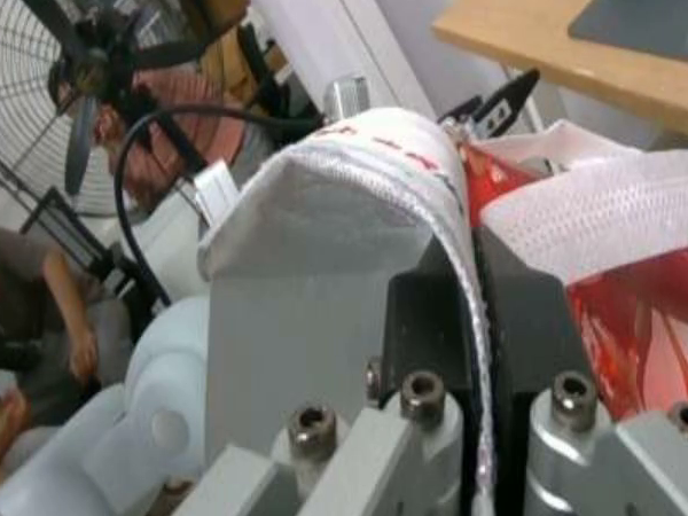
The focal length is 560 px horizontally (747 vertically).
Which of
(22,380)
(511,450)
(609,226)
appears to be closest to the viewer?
(511,450)

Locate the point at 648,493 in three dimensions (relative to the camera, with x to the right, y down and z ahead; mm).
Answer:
(40, 23, 68)

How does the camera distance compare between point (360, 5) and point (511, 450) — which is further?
point (360, 5)

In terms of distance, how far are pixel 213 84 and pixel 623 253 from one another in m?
2.054

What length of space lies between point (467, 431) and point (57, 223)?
2.579 metres

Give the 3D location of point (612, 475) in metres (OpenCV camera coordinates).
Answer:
(0.038, 0.023, 0.075)

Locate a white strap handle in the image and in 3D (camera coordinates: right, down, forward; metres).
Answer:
(622, 206), at (0.084, -0.011, 0.159)

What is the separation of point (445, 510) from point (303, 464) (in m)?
0.024

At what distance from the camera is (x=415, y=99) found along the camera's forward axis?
1.135 m

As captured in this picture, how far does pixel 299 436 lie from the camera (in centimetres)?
9.1

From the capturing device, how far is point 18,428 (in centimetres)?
141.2

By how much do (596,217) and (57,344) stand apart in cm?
213.8

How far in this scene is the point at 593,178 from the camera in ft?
0.527

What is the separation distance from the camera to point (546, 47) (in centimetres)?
57.0

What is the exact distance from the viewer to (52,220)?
238.8 centimetres

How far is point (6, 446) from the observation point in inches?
55.30

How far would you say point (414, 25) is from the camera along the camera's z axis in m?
1.247

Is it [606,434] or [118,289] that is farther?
[118,289]
